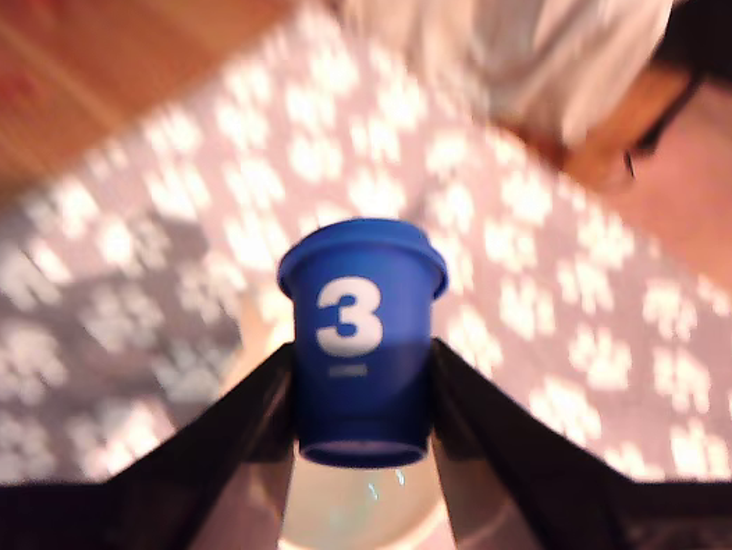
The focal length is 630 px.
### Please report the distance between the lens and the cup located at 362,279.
The camera is 111 mm from the cup located at 362,279.

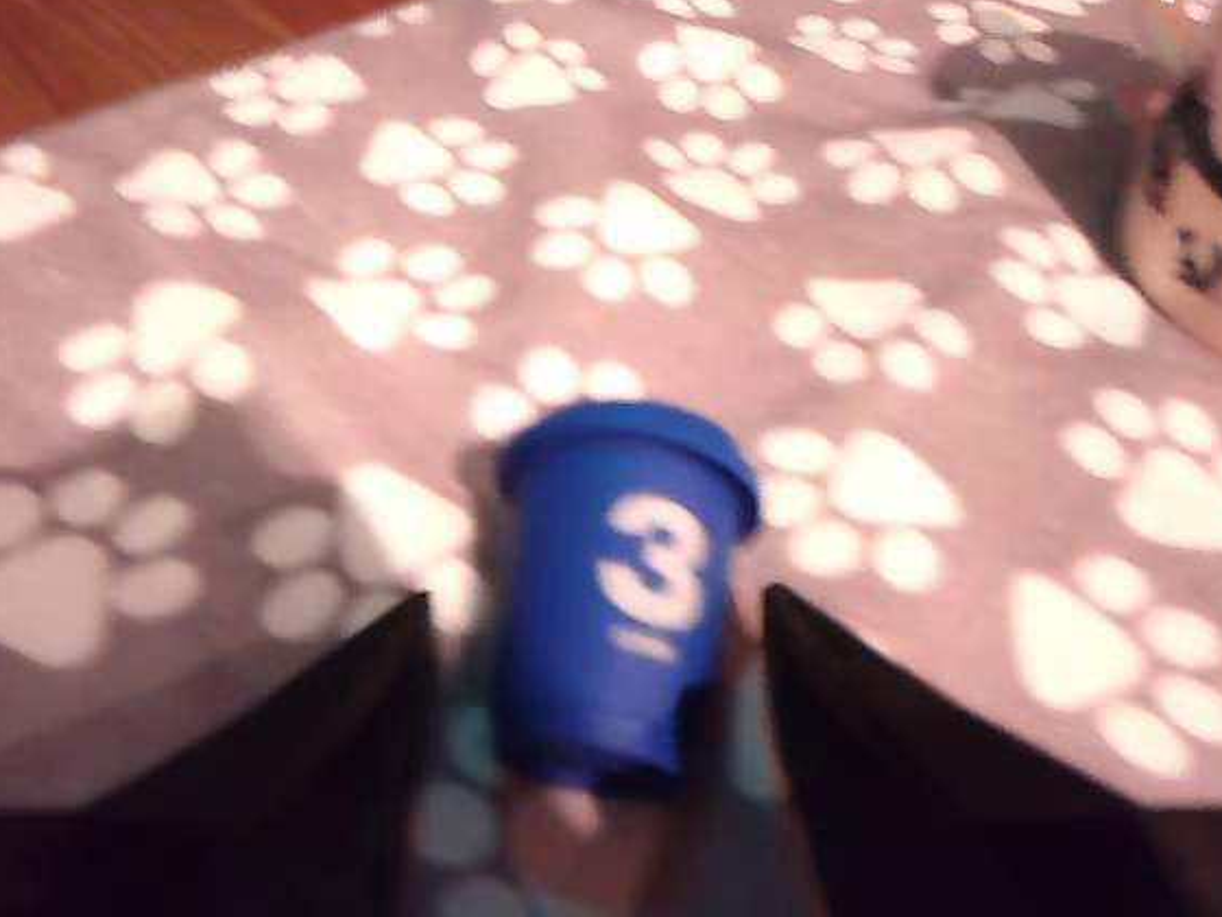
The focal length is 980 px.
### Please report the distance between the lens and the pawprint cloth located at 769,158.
The camera is 216 mm from the pawprint cloth located at 769,158.

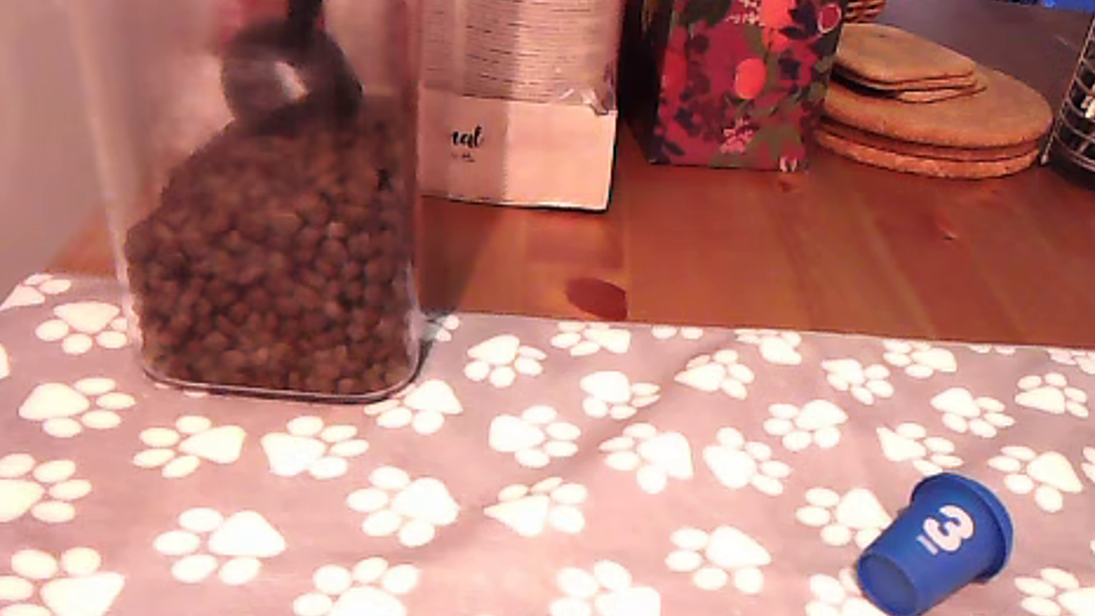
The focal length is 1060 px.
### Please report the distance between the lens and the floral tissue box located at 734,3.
The camera is 464 mm from the floral tissue box located at 734,3.

